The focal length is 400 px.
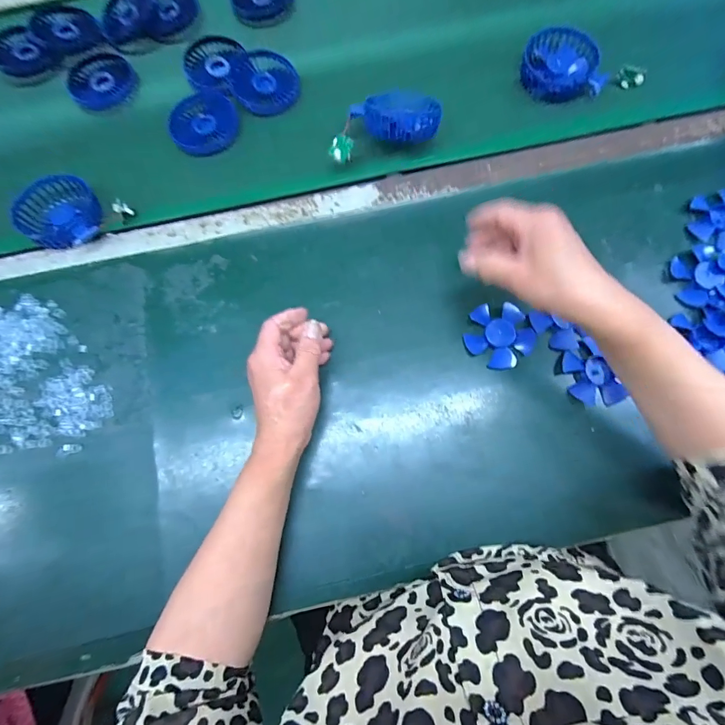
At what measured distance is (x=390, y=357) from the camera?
1.416ft

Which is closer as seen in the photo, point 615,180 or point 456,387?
point 456,387

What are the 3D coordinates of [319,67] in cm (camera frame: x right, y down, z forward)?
(-6.5, -44.8, 60.8)

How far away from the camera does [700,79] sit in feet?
1.880

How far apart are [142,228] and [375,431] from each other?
0.360m

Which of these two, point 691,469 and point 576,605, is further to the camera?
point 691,469

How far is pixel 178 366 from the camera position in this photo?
1.402 feet

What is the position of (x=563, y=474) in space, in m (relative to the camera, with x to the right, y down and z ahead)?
(0.198, 0.110, 0.393)

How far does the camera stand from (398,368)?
0.430 metres

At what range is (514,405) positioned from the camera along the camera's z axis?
0.415 m

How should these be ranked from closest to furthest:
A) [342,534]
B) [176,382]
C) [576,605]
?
[576,605]
[342,534]
[176,382]

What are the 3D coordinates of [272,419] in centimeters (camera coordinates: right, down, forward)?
(-7.7, 4.8, 34.2)

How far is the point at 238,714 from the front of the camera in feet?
0.940

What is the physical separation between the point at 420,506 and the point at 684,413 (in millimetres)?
232

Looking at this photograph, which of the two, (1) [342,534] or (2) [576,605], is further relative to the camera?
(1) [342,534]

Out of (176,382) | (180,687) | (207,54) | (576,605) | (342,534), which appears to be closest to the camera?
(576,605)

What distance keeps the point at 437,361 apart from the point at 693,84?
58.7 centimetres

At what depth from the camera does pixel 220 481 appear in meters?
0.397

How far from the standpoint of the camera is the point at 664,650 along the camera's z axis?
0.716 ft

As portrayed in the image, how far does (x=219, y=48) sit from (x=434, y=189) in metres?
0.347

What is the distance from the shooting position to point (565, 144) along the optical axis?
0.473 meters

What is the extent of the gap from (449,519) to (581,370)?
0.673 feet

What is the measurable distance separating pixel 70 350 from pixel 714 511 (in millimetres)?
613
